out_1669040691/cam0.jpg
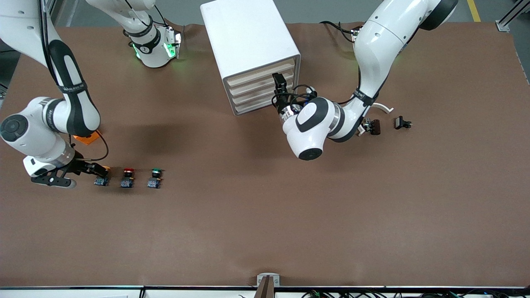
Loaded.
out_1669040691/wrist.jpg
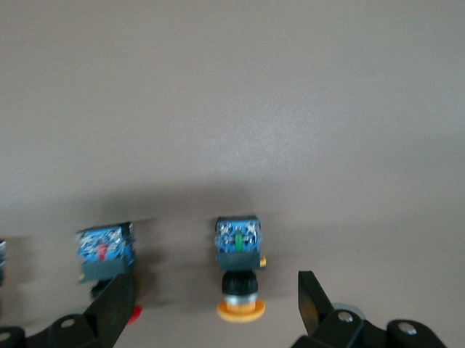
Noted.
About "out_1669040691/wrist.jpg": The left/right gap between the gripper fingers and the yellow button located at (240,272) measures 0.016 meters right.
